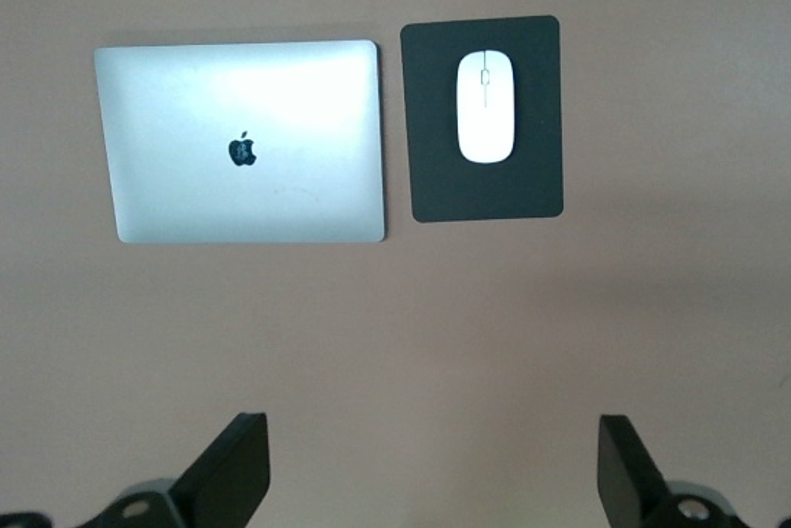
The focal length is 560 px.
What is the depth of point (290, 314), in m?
0.644
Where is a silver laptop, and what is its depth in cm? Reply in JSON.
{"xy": [239, 141], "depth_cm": 60.3}
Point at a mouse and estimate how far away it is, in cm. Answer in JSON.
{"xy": [484, 71], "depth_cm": 57.6}
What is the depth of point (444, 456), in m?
0.670
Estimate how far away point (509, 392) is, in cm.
65.2
